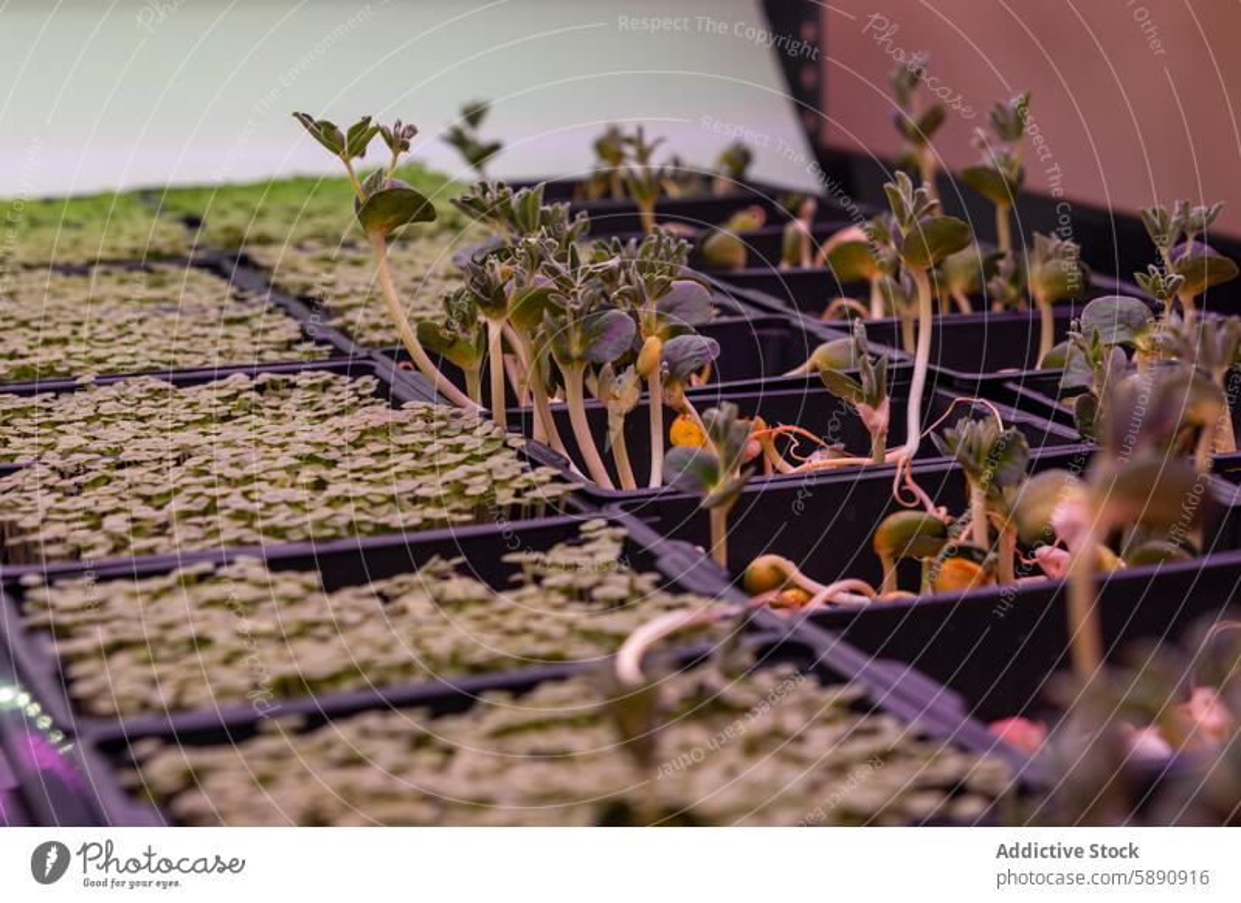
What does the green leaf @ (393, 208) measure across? Approximately 0.5 inches.
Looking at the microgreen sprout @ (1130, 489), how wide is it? 0.8 inches or so.
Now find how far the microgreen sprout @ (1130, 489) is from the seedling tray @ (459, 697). About 5.5 inches apart.
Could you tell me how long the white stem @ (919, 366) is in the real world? Best guess, 2.0 inches.
